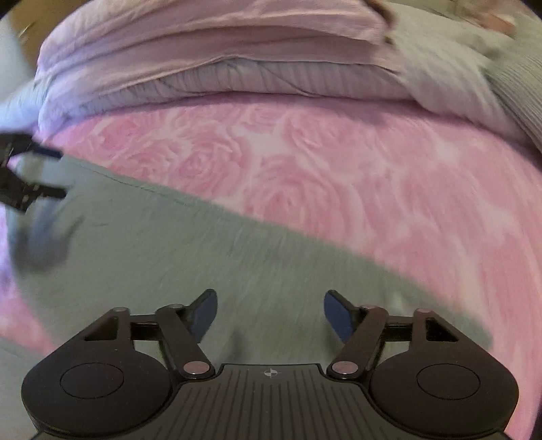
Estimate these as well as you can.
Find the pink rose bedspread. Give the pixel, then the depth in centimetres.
(x=356, y=176), 28.9 cm
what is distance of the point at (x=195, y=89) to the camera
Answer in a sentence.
It's 37.4 cm away.
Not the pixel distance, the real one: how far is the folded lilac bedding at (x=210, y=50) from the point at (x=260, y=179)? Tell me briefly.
Best guess: 23.7 cm.
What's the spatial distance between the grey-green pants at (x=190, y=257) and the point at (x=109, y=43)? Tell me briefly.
Looks like 42.7 cm.
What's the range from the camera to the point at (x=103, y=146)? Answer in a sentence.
I'd say 36.6 cm.
